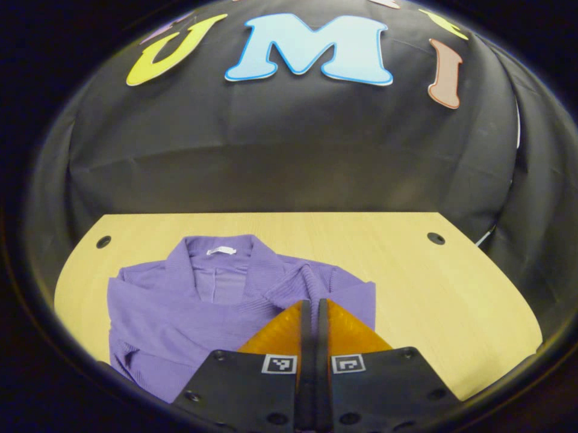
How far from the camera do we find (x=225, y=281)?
0.306 m

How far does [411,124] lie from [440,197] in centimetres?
29.6

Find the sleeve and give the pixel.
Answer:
[307,282]

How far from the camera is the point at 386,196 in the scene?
0.492m

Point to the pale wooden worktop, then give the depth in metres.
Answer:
(458, 282), 0.246 metres

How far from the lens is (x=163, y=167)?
43.6 cm

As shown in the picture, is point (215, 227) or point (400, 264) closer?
point (400, 264)

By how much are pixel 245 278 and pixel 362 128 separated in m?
0.440

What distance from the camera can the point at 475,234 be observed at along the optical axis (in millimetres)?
517

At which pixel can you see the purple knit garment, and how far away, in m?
(170, 307), 0.234 m

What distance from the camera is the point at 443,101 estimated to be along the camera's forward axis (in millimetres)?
309

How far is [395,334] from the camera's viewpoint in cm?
18.6

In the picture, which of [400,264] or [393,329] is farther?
[400,264]

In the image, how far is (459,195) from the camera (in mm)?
467

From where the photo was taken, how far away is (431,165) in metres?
0.428

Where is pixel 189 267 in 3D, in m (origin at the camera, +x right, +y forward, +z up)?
(-0.184, 0.307, -0.103)

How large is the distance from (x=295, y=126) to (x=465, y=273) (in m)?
0.537

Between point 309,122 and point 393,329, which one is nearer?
point 393,329

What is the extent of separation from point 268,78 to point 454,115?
52.9 centimetres

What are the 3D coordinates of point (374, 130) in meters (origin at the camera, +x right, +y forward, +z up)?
(0.200, 0.391, 0.242)
